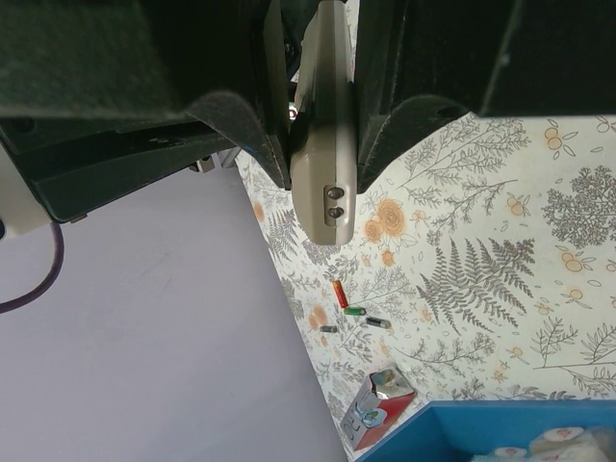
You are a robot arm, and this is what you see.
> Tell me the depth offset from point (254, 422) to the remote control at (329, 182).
about -0.607 m
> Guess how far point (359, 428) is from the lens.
about 0.560 m
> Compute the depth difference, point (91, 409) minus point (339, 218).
about 0.485 m
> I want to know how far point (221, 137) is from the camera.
about 0.170 m
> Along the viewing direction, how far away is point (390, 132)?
about 0.088 m
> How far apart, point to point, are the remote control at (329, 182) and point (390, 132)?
about 0.029 m
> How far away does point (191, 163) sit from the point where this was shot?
about 0.175 m
